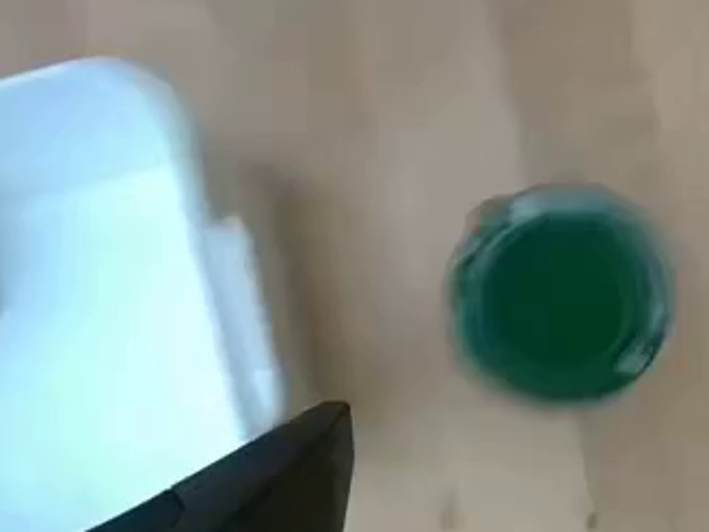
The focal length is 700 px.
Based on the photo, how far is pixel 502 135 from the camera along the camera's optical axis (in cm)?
24.1

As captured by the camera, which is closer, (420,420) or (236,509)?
(236,509)

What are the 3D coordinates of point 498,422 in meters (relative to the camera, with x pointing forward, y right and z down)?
(0.239, 0.050, 0.055)

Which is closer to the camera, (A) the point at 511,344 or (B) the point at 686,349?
(A) the point at 511,344

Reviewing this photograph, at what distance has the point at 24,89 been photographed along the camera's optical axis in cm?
19.5

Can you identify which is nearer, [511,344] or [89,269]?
[511,344]

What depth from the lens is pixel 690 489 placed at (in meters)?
0.222

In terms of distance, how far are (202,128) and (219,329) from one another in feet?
0.234

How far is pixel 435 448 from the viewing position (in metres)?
0.244

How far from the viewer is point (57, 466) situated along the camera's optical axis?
273 mm

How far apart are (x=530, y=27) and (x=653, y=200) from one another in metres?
0.073

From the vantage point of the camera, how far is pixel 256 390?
0.257 metres

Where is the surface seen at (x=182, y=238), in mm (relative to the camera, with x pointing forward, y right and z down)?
(264, -59, -9)

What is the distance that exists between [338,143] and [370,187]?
19 mm

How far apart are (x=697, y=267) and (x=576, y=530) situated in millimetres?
102

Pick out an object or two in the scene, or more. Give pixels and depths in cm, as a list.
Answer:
- green jar (558,295): 13.3 cm

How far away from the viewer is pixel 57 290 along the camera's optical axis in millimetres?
274

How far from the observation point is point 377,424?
0.249 metres
